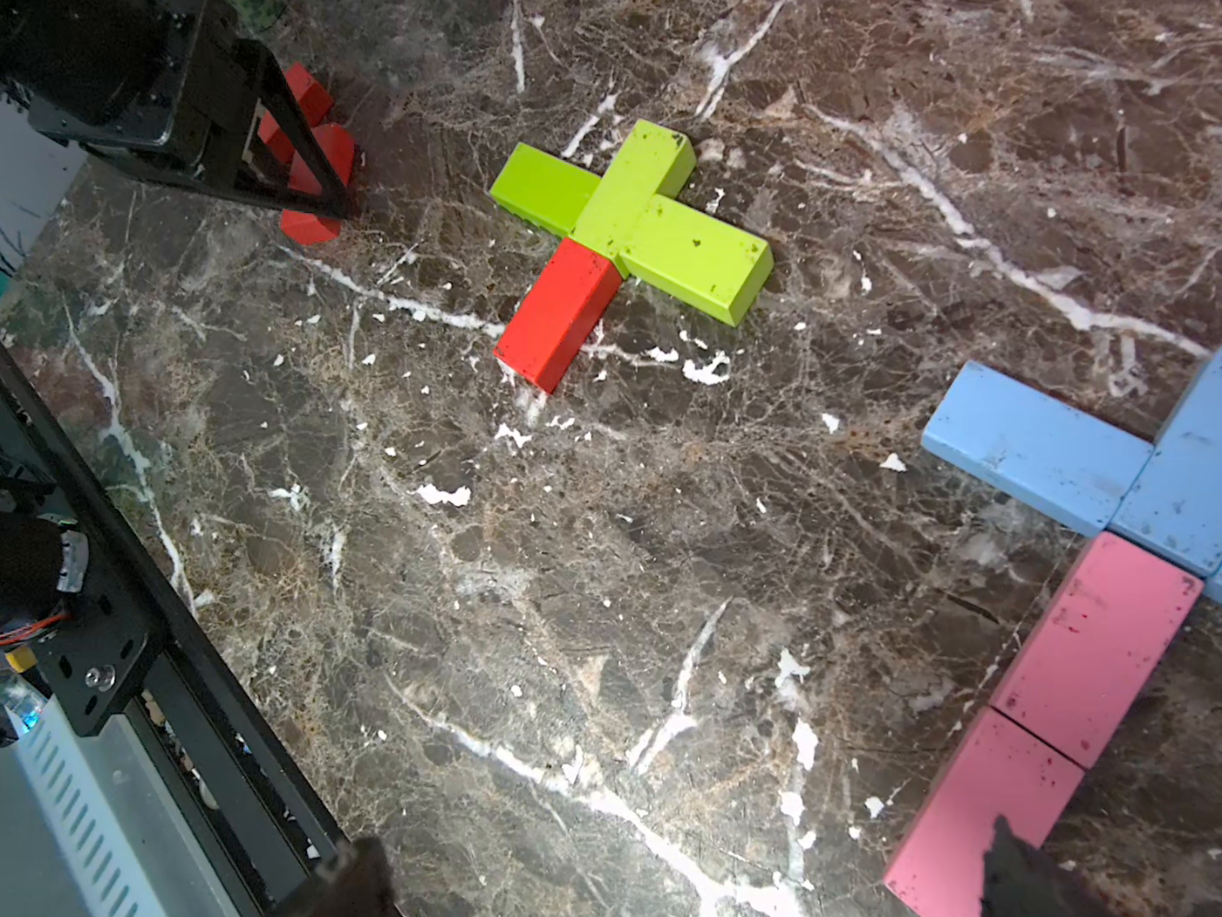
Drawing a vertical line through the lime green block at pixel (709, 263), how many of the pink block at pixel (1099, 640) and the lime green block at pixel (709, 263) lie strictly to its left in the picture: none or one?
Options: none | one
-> none
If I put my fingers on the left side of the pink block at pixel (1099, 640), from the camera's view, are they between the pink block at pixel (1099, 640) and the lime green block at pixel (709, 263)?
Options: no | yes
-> yes
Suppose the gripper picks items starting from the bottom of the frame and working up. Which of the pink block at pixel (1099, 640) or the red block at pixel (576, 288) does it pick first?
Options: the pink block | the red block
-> the pink block
